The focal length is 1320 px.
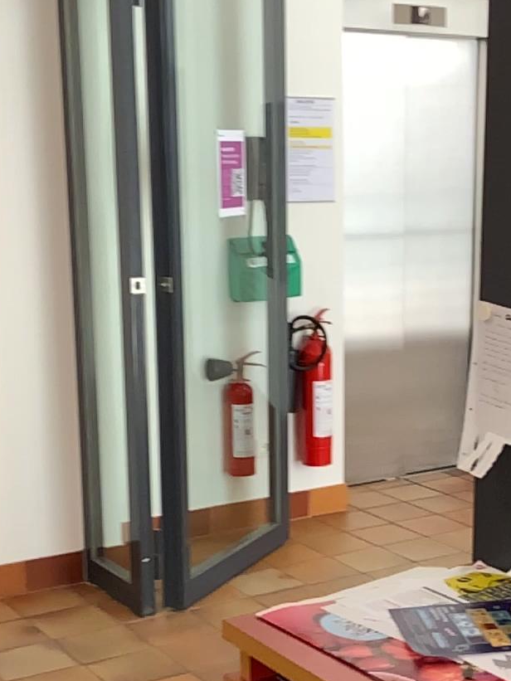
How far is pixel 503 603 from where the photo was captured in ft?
6.63

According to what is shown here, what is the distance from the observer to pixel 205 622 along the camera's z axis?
4.53 metres

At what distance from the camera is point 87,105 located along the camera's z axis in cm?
480

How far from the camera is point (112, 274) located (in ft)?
15.8

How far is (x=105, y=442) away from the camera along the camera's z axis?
4972 millimetres

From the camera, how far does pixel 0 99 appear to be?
465 cm

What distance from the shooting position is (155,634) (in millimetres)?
4439
